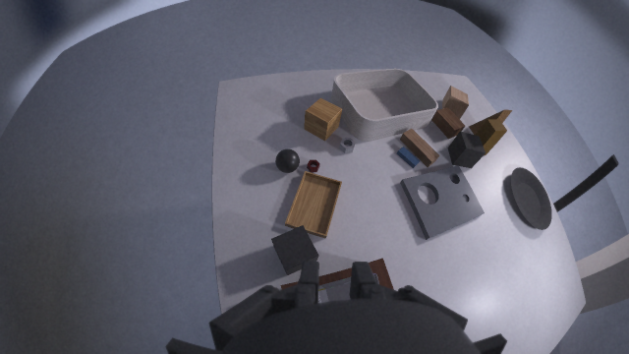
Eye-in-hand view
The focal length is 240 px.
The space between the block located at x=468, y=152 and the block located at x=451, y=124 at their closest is 1 inch.
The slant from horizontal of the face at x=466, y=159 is 90°.
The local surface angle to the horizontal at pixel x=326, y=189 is 0°.
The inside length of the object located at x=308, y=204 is 4 inches.
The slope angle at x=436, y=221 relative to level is 0°.
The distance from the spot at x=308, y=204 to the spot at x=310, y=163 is 3 inches.
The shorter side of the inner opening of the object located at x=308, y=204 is 2 inches.
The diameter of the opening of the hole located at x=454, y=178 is 1 inch.
